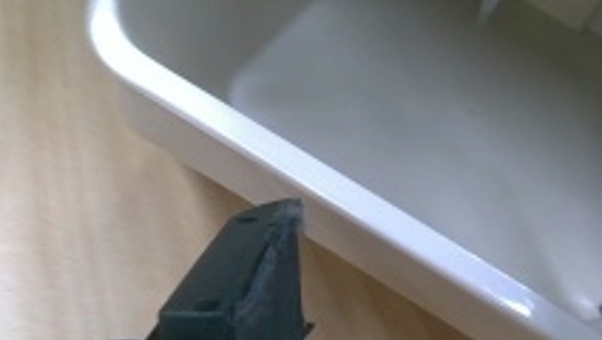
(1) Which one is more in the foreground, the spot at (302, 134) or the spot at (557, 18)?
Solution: spot at (302, 134)
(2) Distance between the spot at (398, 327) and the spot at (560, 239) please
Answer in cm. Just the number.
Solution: 5.8
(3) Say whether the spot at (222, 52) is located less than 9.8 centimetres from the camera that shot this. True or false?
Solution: False
